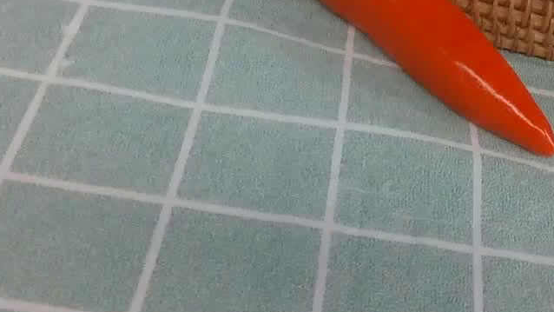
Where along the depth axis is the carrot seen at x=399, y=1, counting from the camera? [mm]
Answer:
About 284 millimeters.
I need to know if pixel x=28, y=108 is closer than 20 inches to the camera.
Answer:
Yes.
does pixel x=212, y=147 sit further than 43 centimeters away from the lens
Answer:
No.
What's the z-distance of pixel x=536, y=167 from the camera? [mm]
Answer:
About 274 millimeters.
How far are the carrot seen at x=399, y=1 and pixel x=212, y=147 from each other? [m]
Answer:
About 0.089 meters.
